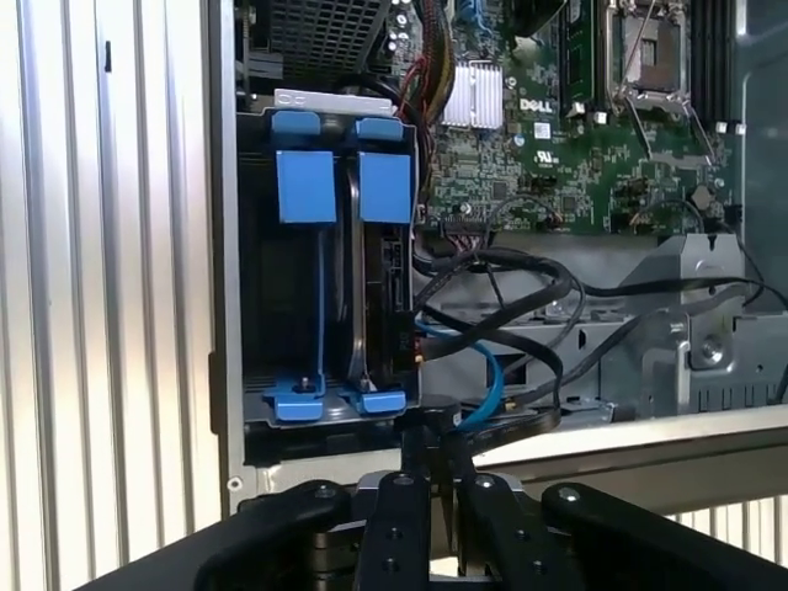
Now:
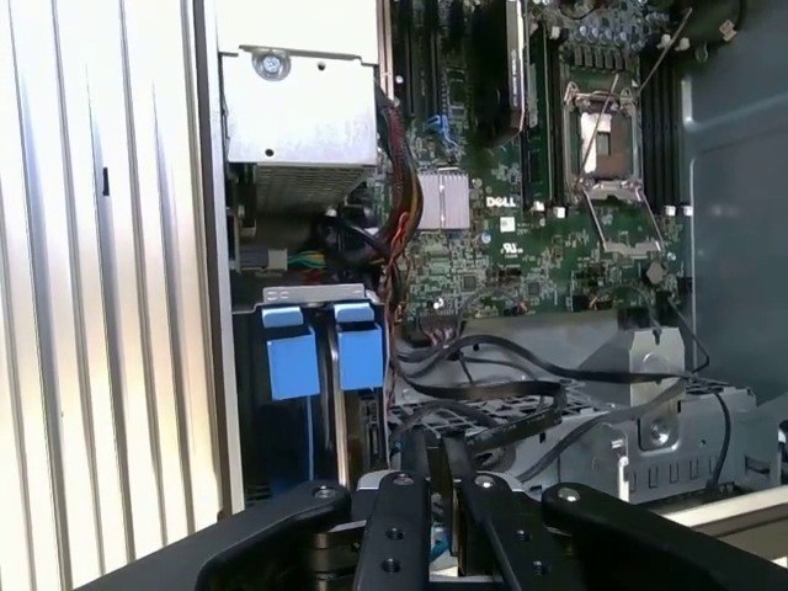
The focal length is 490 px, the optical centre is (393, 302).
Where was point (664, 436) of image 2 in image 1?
[717, 355]
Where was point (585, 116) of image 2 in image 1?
[630, 20]
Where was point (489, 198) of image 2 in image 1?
[523, 101]
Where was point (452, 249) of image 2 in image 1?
[482, 151]
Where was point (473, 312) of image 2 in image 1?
[502, 222]
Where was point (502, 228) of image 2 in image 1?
[537, 134]
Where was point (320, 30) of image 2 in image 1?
out of view
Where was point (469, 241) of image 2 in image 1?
[501, 145]
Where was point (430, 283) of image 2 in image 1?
[456, 187]
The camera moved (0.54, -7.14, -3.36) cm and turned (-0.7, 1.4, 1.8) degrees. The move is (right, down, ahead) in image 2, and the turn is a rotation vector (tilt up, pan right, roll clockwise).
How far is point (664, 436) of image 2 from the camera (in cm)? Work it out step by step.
Match in image 1: (717, 355)
Lens distortion: small
With the camera's turn undone = (717, 355) rotated by (0.7, -1.4, -1.8) degrees = (701, 338)
Parallax in y = 338 - 436 = -98 px
Pixels from centre = 338 - 302 = 36 px
Depth = (focal length * move down - pixels from centre * move ahead) / parallax = (490 * (-7.14) - 36 * (-3.36)) / (-98) = (-3498.6 - (-120.96)) / (-98) = -3377.64 / (-98) = 34.5 cm
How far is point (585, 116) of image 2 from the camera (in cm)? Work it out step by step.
Match in image 1: (630, 20)
Lens distortion: small
With the camera's turn undone = (630, 20) rotated by (0.7, -1.4, -1.8) degrees = (608, 8)
Parallax in y = 8 - 116 = -108 px
Pixels from centre = 8 - 302 = -294 px
Depth = (focal length * move down - pixels from centre * move ahead) / parallax = (490 * (-7.14) - (-294) * (-3.36)) / (-108) = (-3498.6 - 987.84) / (-108) = -4486.44 / (-108) = 41.5 cm
